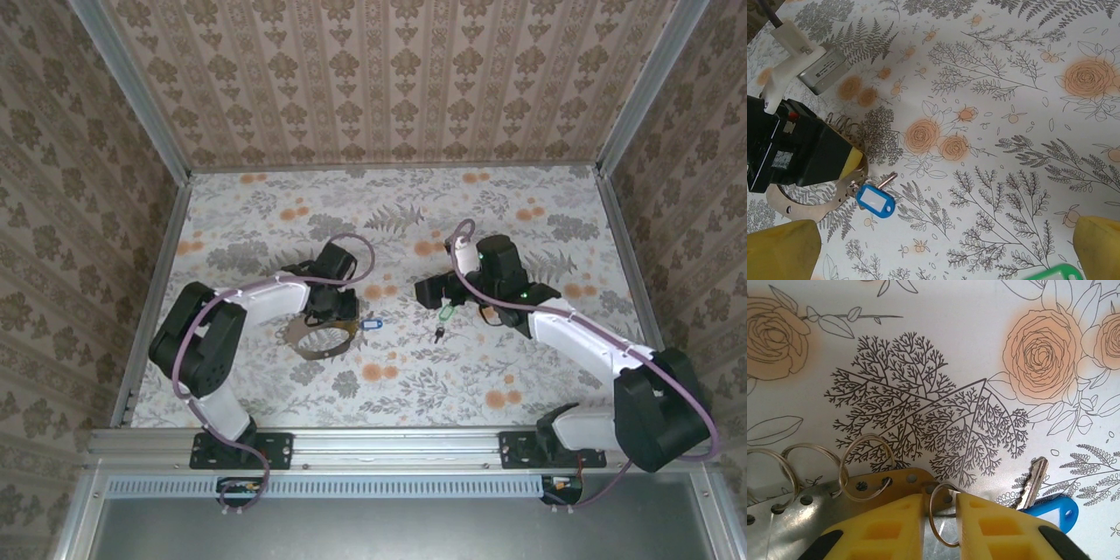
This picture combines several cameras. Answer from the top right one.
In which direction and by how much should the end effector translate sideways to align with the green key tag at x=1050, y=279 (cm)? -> Roughly 8 centimetres right.
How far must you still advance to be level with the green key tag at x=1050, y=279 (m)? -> Something like 0.05 metres.
